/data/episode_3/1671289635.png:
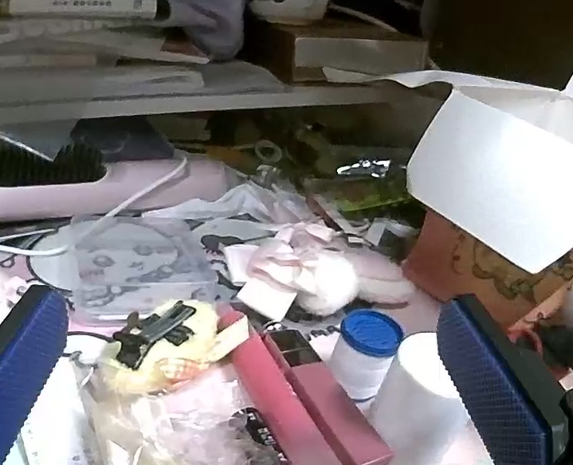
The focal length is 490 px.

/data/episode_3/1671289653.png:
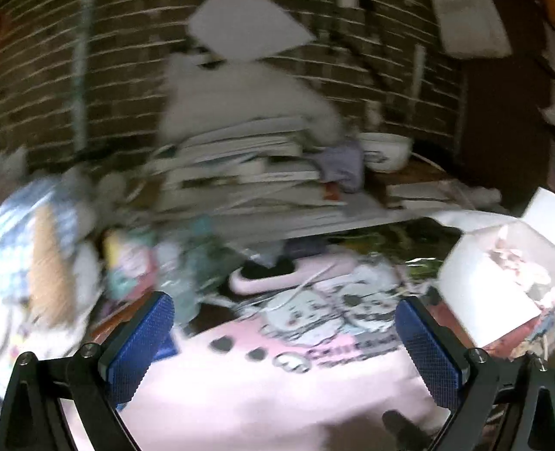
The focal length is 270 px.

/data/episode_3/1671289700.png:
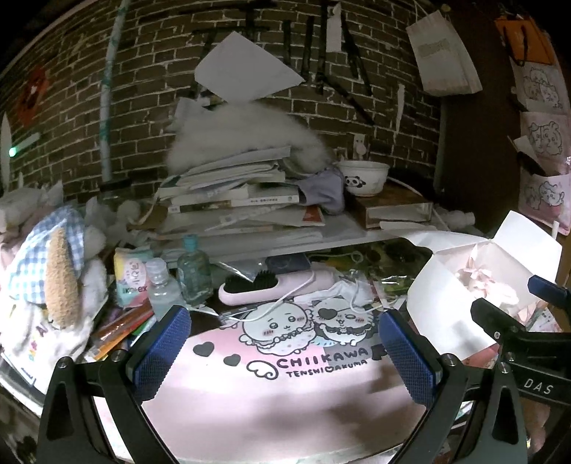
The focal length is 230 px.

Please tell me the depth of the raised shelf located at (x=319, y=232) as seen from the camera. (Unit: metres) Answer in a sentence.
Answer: From the lens, the raised shelf located at (x=319, y=232) is about 0.380 metres away.
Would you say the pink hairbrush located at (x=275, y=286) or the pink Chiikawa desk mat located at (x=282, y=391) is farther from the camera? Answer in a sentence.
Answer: Between the pink Chiikawa desk mat located at (x=282, y=391) and the pink hairbrush located at (x=275, y=286), the one that lies farther from the camera is the pink hairbrush.
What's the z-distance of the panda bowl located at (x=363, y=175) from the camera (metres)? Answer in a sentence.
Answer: The panda bowl located at (x=363, y=175) lies at roughly 0.404 metres from the camera.
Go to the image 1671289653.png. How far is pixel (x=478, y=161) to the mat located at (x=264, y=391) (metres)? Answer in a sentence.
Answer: A straight line from pixel (x=478, y=161) to the mat located at (x=264, y=391) would be 0.853 metres long.
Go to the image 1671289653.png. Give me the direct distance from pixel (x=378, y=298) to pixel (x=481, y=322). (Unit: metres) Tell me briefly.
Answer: From pixel (x=378, y=298) to pixel (x=481, y=322) it is 0.180 metres.
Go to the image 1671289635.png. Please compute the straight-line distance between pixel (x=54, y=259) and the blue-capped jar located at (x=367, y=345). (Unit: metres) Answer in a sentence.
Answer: Going straight from pixel (x=54, y=259) to the blue-capped jar located at (x=367, y=345) covers 0.179 metres.
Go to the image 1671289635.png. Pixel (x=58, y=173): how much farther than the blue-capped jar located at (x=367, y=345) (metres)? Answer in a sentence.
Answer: The extra depth of pixel (x=58, y=173) over the blue-capped jar located at (x=367, y=345) is 0.079 metres.
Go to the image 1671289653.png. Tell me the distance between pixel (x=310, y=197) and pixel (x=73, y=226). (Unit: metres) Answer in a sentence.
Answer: The direct distance between pixel (x=310, y=197) and pixel (x=73, y=226) works out to 0.338 metres.
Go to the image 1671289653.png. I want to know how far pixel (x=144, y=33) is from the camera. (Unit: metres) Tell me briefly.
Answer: The camera sees pixel (x=144, y=33) at a depth of 0.485 metres.
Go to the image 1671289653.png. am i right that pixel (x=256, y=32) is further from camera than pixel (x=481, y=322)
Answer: yes
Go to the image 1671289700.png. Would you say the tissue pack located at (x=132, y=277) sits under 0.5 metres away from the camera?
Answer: yes
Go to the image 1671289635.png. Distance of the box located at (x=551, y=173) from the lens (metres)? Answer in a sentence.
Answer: The z-distance from the camera to the box located at (x=551, y=173) is 0.217 metres.
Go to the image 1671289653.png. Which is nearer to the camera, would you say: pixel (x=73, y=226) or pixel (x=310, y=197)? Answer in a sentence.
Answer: In the depth comparison of pixel (x=73, y=226) and pixel (x=310, y=197), the closer one is pixel (x=73, y=226).
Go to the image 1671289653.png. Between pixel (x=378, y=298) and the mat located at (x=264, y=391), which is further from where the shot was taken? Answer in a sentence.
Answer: When the mat located at (x=264, y=391) and pixel (x=378, y=298) are compared by camera distance, the farther is pixel (x=378, y=298).
